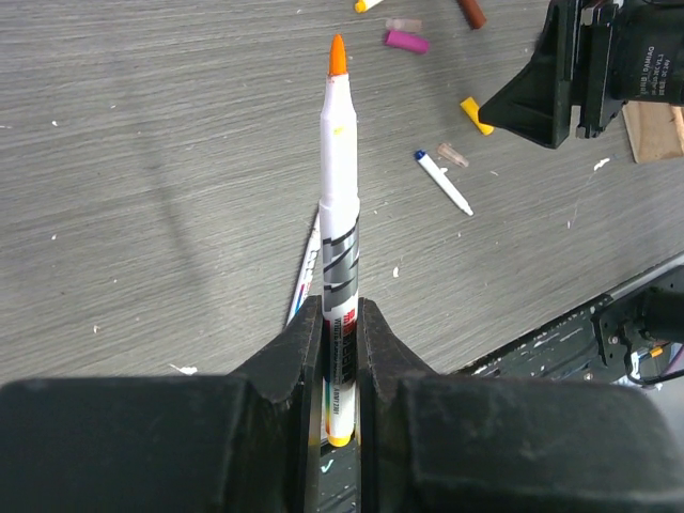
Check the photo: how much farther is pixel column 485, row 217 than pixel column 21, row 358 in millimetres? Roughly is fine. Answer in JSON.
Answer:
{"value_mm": 157}
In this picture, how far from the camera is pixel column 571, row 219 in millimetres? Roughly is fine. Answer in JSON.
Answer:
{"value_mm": 474}
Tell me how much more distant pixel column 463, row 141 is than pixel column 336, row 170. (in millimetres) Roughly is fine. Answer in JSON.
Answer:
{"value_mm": 310}
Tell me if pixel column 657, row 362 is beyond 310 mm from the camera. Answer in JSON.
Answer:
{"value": true}
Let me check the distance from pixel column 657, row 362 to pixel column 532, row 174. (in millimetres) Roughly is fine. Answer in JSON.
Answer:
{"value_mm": 333}
